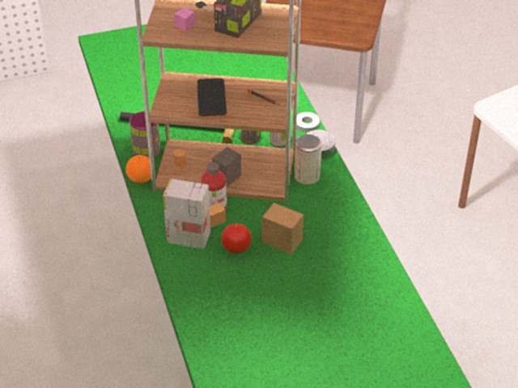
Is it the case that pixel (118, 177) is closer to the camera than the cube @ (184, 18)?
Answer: no
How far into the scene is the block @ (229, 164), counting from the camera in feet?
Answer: about 8.8 ft
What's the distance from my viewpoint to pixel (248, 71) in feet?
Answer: about 10.2 ft
